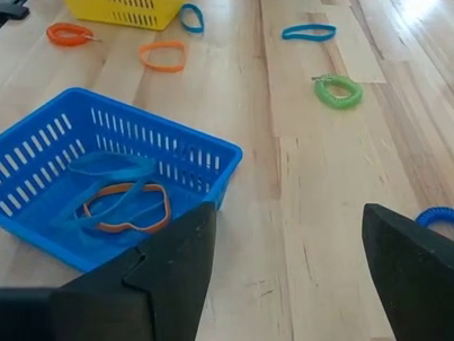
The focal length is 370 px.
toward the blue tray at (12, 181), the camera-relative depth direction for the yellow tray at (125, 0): closer
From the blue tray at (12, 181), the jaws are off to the right as seen in the photo.
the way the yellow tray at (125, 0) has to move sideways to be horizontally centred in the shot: right.
